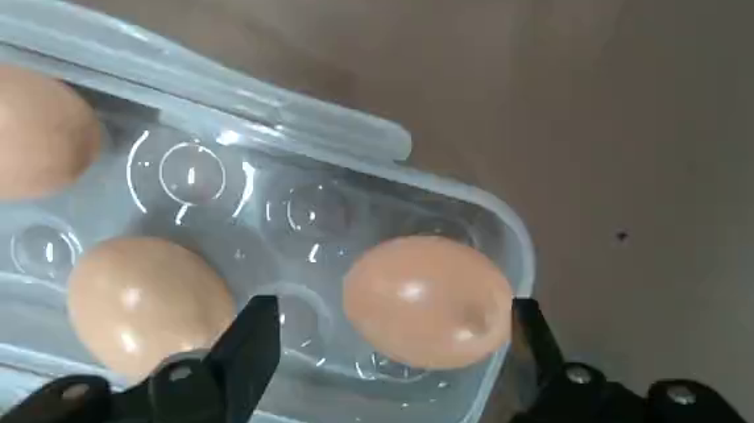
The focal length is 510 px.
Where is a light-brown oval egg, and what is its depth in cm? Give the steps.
Location: (48, 124)
Edge pixels: (50, 78), (50, 193)
Apparent span = 193 - 78 = 115 px
Physical span ≈ 3.7 cm
Distance from the camera = focal length · physical span / apparent span = 510 · 3.7 / 115 = 16.4 cm
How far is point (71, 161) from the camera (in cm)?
16.0
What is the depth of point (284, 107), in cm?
16.9
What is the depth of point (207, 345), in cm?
16.7
